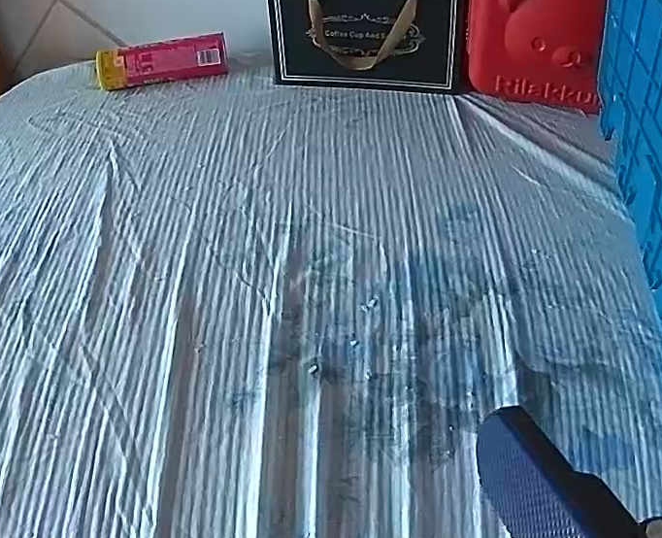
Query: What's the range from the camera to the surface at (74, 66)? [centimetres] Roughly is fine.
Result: approx. 99 centimetres
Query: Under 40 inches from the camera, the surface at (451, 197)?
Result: yes
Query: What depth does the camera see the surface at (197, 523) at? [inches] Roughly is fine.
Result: approx. 17 inches
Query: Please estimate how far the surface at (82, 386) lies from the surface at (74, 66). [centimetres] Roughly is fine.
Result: approx. 72 centimetres
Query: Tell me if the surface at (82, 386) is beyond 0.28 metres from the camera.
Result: yes
